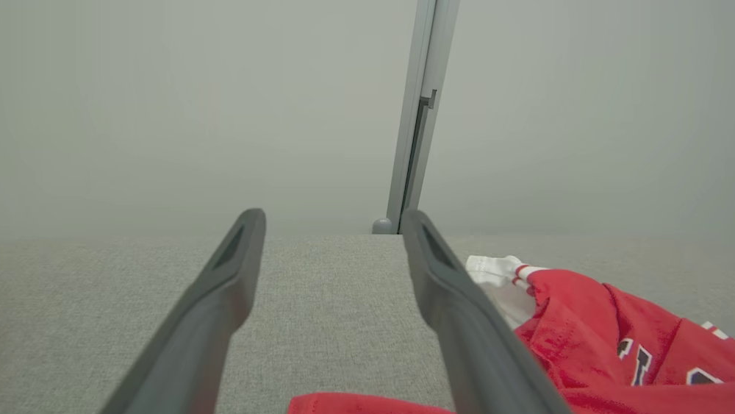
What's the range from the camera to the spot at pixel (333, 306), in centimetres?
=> It's about 30.1 cm away.
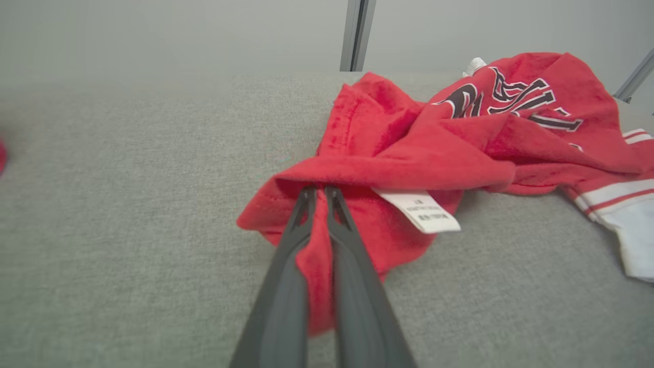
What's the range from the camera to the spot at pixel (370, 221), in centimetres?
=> It's about 11.1 cm away.
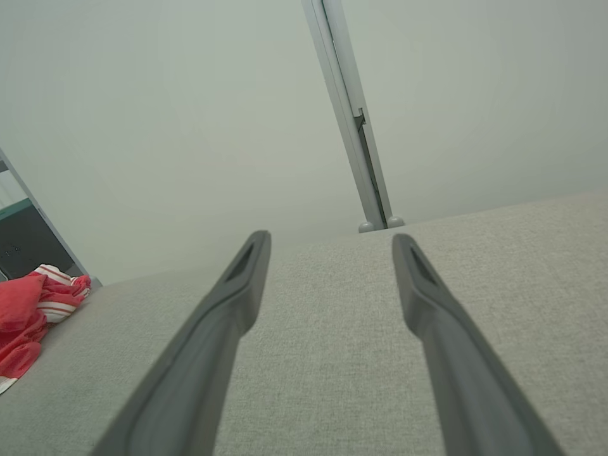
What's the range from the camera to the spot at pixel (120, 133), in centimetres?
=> It's about 81.5 cm away.
